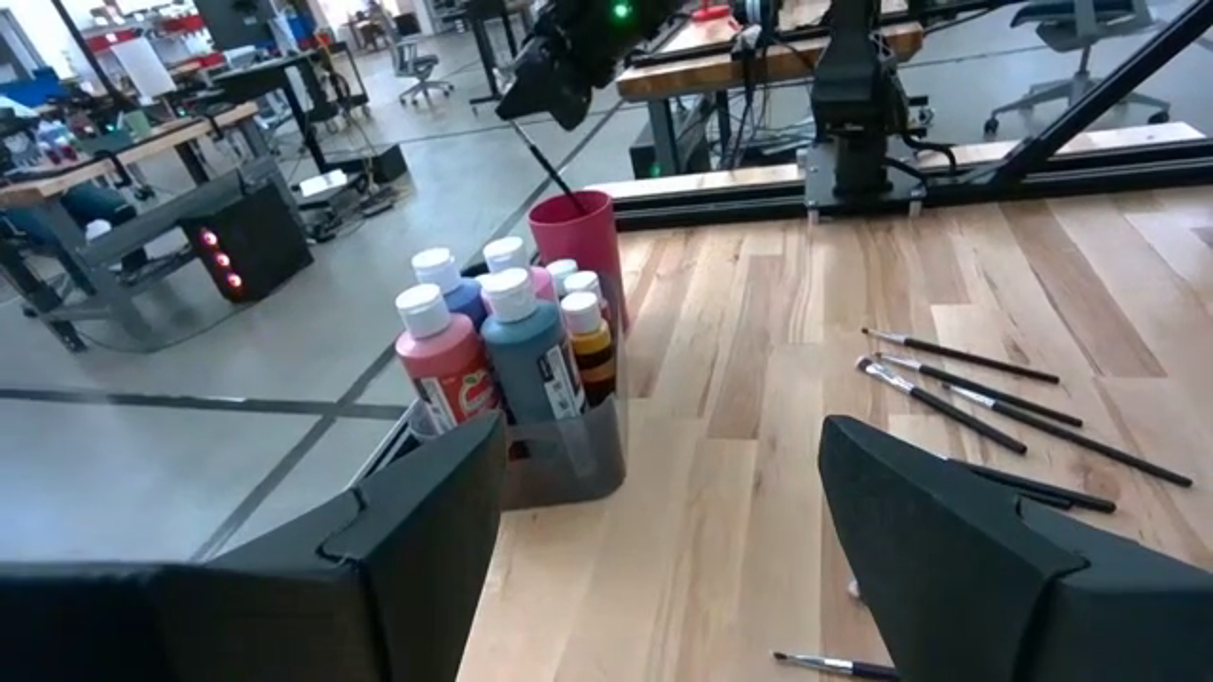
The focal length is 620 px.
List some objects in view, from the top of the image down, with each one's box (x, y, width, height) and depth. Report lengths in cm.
1. wooden workbench: [616, 0, 307, 100]; 165.0 cm
2. office chair: [392, 13, 63, 91]; 594.5 cm
3. wooden workbench: [0, 102, 258, 106]; 249.3 cm
4. wooden workbench: [461, 189, 752, 493]; 37.3 cm
5. red plastic cup: [529, 191, 100, 141]; 52.0 cm
6. paint bottle: [483, 237, 74, 66]; 39.2 cm
7. paint bottle: [411, 248, 76, 82]; 40.0 cm
8. paint bottle: [481, 269, 105, 155]; 36.4 cm
9. paint bottle: [565, 271, 47, 53]; 47.7 cm
10. paint bottle: [394, 284, 104, 148]; 36.6 cm
11. paint bottle: [561, 292, 55, 113]; 45.8 cm

